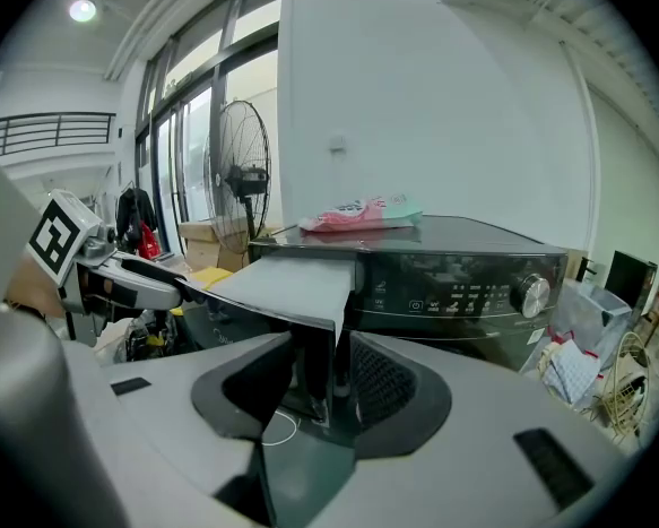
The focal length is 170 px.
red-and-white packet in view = 1
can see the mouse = 0
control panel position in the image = (459,294)
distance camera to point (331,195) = 0.962 m
